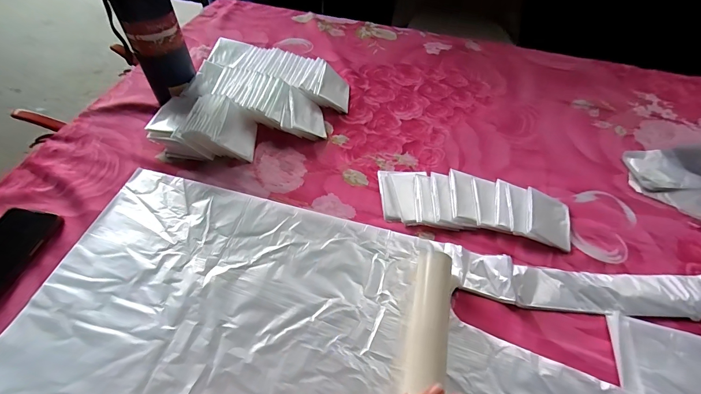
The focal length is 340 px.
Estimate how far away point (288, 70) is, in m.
0.608
